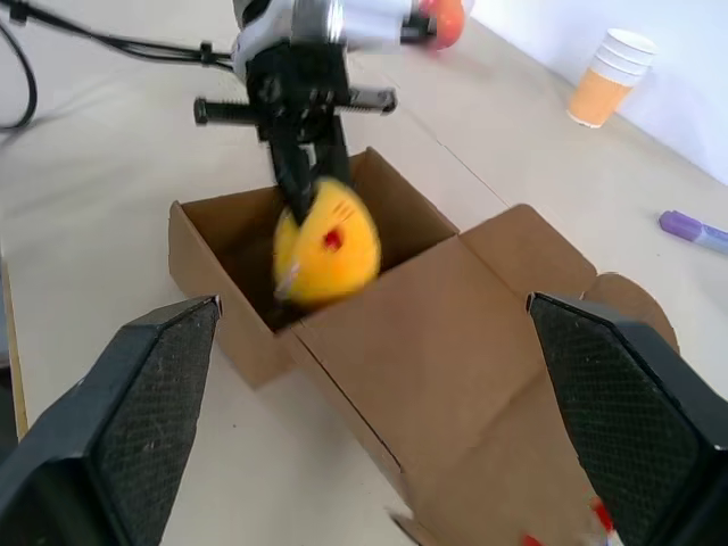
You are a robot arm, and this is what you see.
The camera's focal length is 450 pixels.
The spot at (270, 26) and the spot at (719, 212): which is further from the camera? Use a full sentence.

Of the spot at (270, 26) and the spot at (719, 212), the more remote from the camera is the spot at (719, 212).

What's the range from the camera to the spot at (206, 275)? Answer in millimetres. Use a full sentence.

The range from the camera to the spot at (206, 275) is 212 millimetres.

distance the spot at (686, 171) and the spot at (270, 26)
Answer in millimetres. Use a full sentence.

The vector from the spot at (686, 171) to the spot at (270, 26) has a length of 624 millimetres.

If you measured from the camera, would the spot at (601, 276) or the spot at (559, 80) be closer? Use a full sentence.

Out of the spot at (601, 276) and the spot at (559, 80), closest to the camera is the spot at (601, 276).

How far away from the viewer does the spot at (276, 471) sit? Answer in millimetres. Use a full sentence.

The camera depth at the spot at (276, 471) is 209 millimetres.

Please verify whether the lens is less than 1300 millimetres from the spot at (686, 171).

Yes

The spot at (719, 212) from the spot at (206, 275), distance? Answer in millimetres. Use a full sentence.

The vector from the spot at (719, 212) to the spot at (206, 275) has a length of 616 millimetres.

